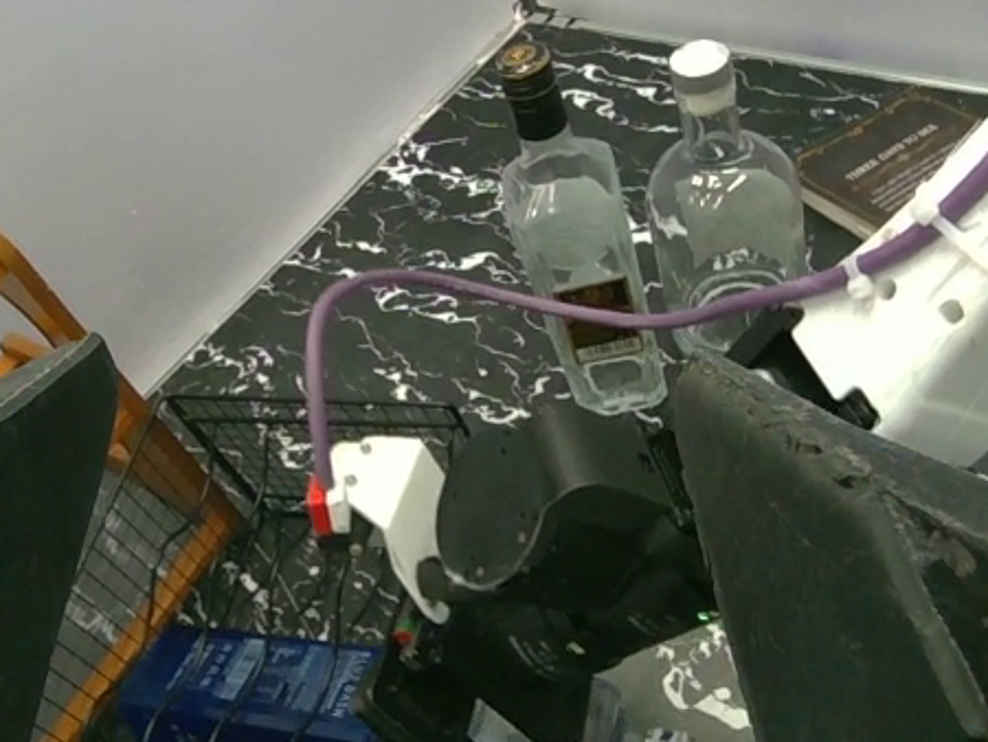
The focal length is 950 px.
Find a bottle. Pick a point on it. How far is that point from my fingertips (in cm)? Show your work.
Where the fingertips would meet: pixel (386, 360), depth: about 14.9 cm
Bottle: pixel (725, 214), depth: about 55.3 cm
Ahead = object depth - fingertip depth = 55.3 - 14.9 = 40.4 cm
Right of the fingertips: about 19.1 cm
Down from the fingertips: about -3.7 cm
Straight-line distance = sqrt(ahead^2 + right^2 + down^2) = sqrt(40.4^2 + 19.1^2 + (-3.7)^2) = 44.8 cm
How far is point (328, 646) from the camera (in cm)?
52.7
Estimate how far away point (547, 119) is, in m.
0.51
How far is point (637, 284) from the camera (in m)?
0.57
